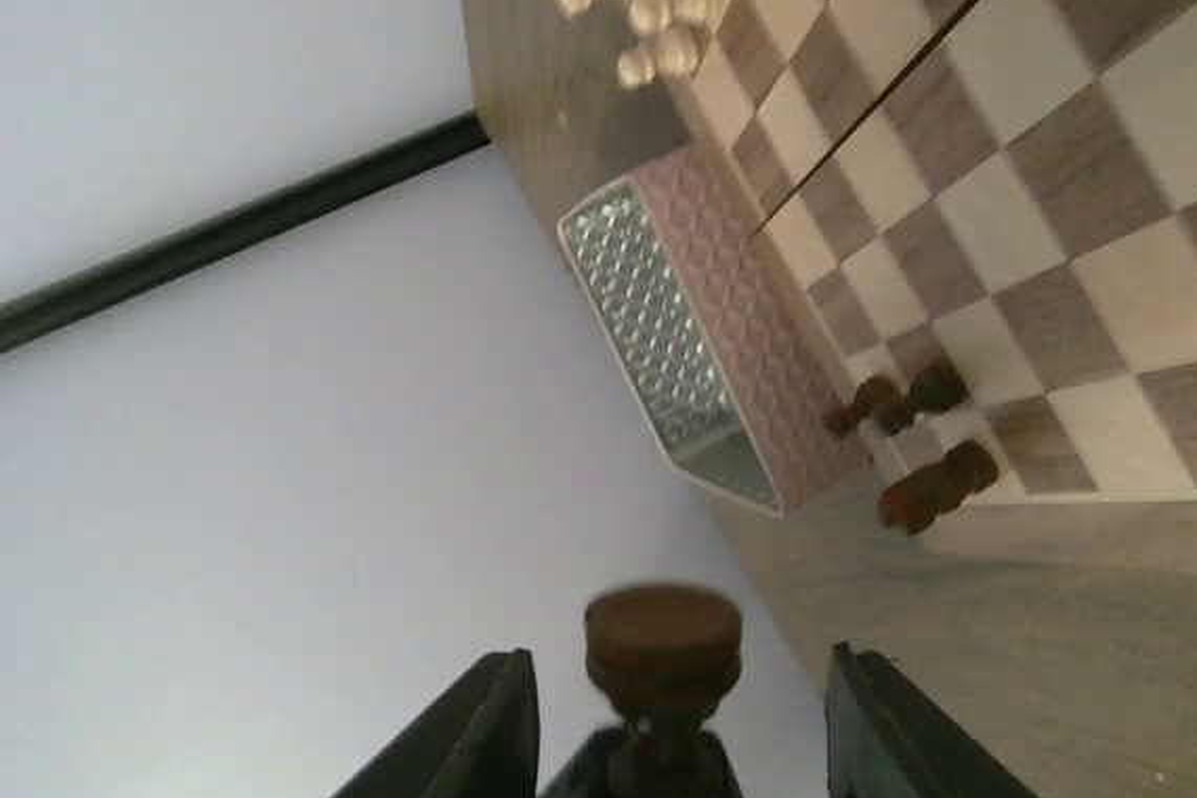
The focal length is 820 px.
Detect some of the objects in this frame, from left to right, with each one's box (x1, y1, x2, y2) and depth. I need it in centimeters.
- light wooden chess piece: [617, 25, 701, 90]; 28.8 cm
- pink textured box: [626, 145, 869, 514]; 36.6 cm

